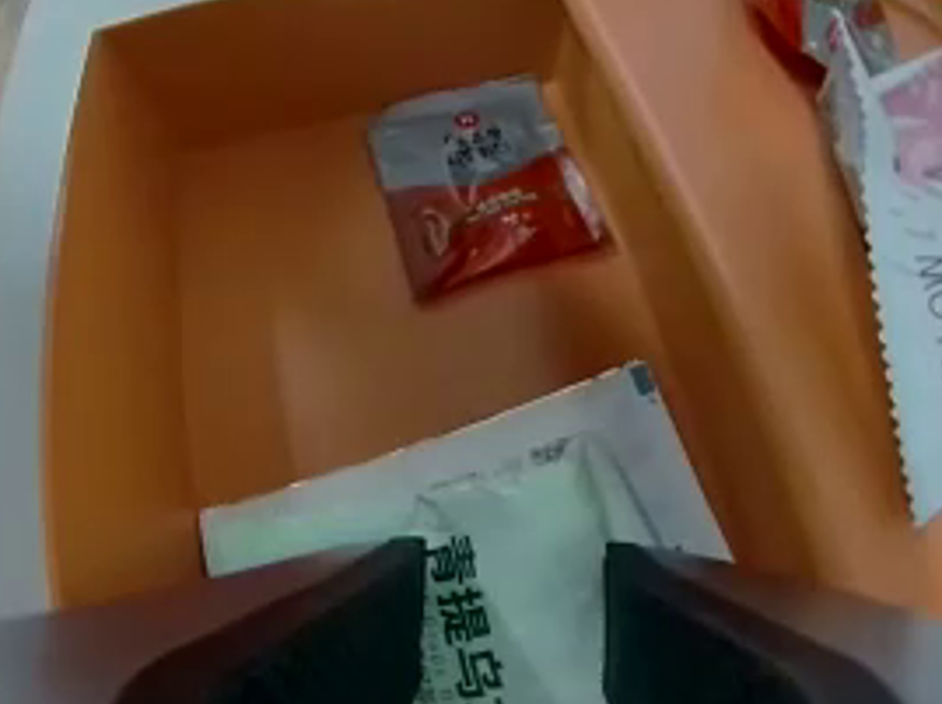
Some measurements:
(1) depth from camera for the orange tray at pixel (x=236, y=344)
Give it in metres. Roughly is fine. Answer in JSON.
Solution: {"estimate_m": 0.14}
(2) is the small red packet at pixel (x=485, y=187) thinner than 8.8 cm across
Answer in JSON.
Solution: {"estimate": true}
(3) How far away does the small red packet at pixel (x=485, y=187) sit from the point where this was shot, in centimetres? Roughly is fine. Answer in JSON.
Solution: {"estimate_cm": 16}
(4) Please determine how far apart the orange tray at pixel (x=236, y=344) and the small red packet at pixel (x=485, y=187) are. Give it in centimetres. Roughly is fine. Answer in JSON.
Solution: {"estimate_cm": 8}
